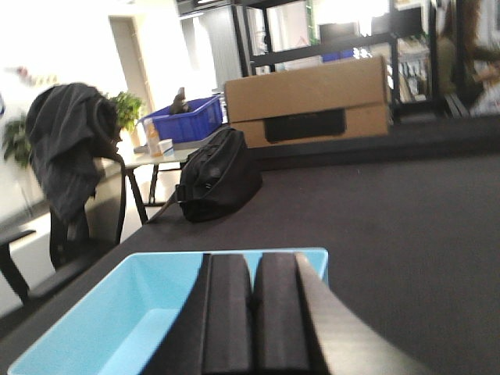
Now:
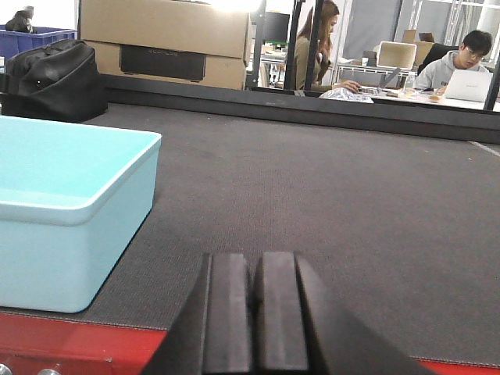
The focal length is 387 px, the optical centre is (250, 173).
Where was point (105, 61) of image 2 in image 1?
[253, 136]
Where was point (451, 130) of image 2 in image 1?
out of view
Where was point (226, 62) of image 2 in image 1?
[367, 110]
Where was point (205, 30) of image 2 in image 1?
[338, 84]
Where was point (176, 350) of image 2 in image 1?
on the gripper
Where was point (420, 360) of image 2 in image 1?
out of view
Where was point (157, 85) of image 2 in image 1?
[302, 148]
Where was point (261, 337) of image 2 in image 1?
on the gripper
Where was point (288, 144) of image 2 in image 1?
[459, 195]
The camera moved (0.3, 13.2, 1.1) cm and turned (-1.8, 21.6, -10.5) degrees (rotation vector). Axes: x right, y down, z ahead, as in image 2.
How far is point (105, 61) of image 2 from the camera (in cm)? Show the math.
Same point in image 1: (253, 136)
Lens distortion: small
With the camera's turn undone = (253, 136) rotated by (1.8, -21.6, 10.5) degrees = (110, 108)
Parallax in y = 108 - 61 = 47 px
Pixels from centre = 108 - 173 = -65 px
Depth = (focal length * move down - pixels from centre * move ahead) / parallax = (387 * 13.2 - (-65) * 1.1) / 47 = (5108.4 - (-71.5)) / 47 = 5179.9 / 47 = 110.2 cm
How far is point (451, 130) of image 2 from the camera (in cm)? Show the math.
Same point in image 1: out of view, so can't triangulate
Estimated depth: about 112.8 cm
